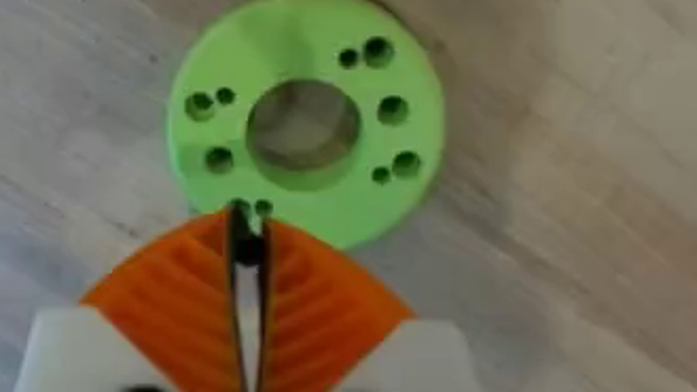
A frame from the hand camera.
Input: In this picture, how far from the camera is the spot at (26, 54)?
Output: 0.248 m
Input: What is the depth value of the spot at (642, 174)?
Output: 0.282 m
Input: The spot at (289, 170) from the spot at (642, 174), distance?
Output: 0.121 m
